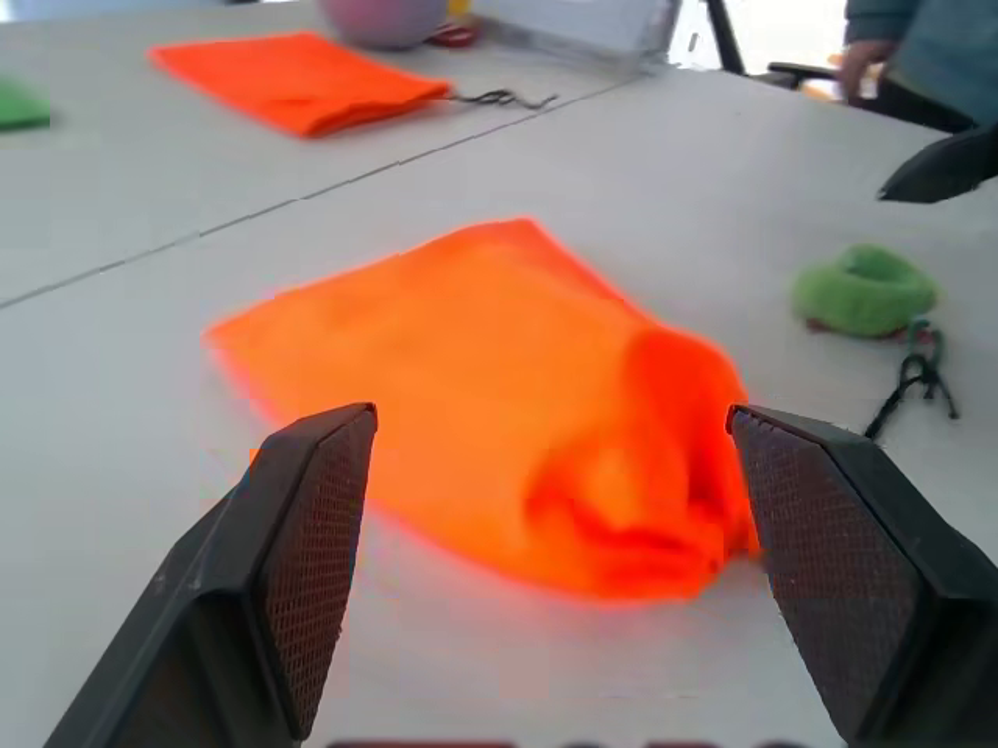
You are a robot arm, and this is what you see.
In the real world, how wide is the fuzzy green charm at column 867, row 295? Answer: 2.5 inches.
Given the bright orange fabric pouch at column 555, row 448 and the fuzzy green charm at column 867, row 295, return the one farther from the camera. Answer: The fuzzy green charm.
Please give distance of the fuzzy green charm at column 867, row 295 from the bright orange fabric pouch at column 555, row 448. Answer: 7.8 inches.
